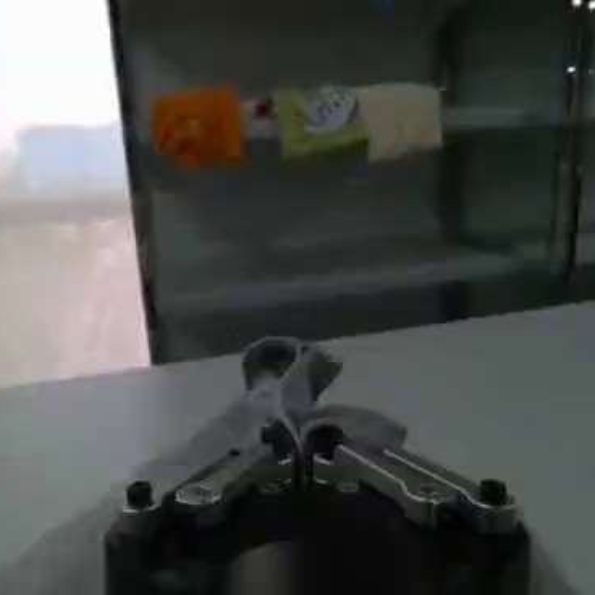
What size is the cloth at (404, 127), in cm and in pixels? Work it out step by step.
Actual size ≈ 15.7 cm
Endpoints: (396, 83), (410, 153)
Size in pixels = √((410 - 396)² + (153 - 83)²) = 71 px
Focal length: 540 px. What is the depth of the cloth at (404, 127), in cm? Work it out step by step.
Distance from the camera = focal length × actual size / size in pixels = 540 × 15.7 / 71 = 119.4 cm
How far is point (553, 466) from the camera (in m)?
0.395
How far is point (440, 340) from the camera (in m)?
0.659
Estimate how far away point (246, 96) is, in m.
1.492
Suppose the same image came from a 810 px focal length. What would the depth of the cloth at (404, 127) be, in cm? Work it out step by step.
Distance from the camera = focal length × actual size / size in pixels = 810 × 15.7 / 71 = 179.1 cm
